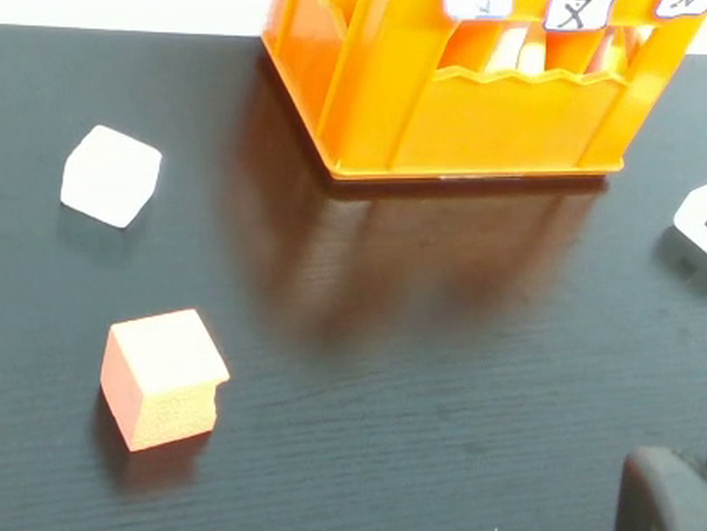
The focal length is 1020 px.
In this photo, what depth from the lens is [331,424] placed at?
453 mm

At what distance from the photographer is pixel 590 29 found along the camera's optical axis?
0.54 m

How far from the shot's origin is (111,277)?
1.572 ft

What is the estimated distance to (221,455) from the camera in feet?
1.39

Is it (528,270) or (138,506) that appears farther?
(528,270)

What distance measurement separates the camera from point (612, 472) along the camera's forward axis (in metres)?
0.48

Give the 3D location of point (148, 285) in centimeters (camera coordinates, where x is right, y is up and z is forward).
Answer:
(-9.7, -1.0, 48.2)

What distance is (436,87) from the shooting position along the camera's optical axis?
55.1 centimetres

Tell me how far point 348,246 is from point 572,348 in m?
0.13

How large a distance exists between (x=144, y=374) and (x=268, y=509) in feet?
0.25

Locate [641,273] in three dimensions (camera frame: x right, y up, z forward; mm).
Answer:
(166, -5, 603)

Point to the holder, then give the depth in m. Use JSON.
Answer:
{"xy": [492, 116], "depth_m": 0.583}

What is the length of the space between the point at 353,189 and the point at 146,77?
143mm

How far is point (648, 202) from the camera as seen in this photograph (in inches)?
26.06

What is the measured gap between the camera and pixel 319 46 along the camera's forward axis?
0.59 meters

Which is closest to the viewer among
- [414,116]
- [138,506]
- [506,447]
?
[138,506]

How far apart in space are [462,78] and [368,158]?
6.8 cm

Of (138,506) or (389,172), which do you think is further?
(389,172)
